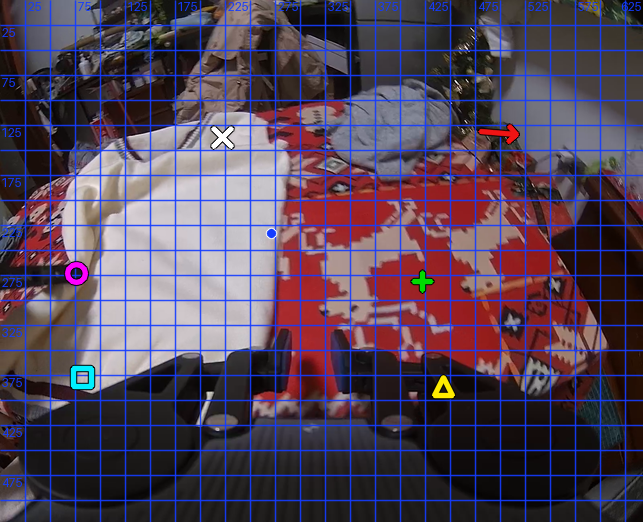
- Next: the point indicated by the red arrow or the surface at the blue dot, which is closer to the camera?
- the surface at the blue dot
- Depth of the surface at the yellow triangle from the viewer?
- 6.7 cm
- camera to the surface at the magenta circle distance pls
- 22.2 cm
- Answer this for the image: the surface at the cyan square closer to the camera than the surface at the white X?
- yes
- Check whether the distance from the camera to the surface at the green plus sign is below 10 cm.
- no
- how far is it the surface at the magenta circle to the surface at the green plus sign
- 31.1 cm
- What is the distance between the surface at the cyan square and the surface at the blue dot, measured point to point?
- 21.8 cm
